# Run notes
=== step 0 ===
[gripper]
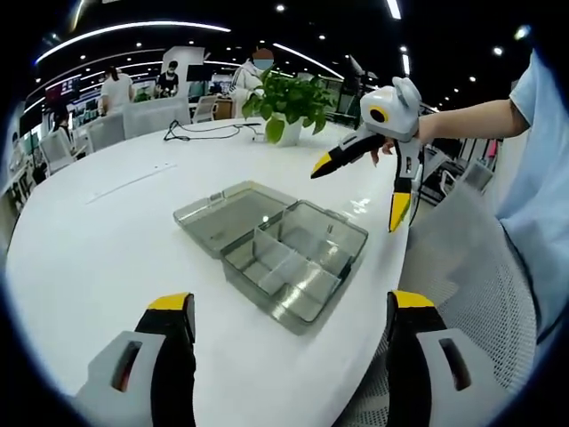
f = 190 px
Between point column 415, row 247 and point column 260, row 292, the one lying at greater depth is point column 415, row 247.
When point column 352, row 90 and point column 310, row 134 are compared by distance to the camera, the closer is point column 310, row 134.
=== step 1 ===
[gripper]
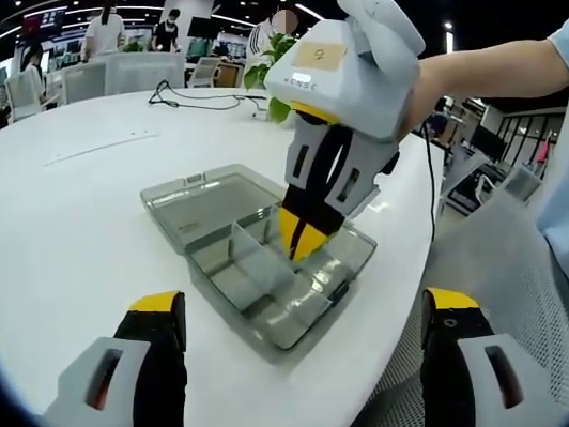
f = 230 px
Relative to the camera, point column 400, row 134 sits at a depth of 12.9 centimeters.
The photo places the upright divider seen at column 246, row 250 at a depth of 20.6 centimeters.
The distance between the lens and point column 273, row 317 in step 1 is 18.9 centimeters.
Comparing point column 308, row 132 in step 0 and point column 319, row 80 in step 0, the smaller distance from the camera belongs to point column 319, row 80 in step 0.
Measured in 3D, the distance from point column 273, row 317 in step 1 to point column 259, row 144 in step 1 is 41.1 centimeters.
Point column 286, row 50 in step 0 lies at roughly 377.7 centimeters from the camera.
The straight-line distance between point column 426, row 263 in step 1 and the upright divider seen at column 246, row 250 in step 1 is 29.2 centimeters.
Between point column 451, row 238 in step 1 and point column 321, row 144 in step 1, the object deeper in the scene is point column 451, row 238 in step 1.
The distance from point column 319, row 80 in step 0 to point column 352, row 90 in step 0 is 154.1 centimeters.
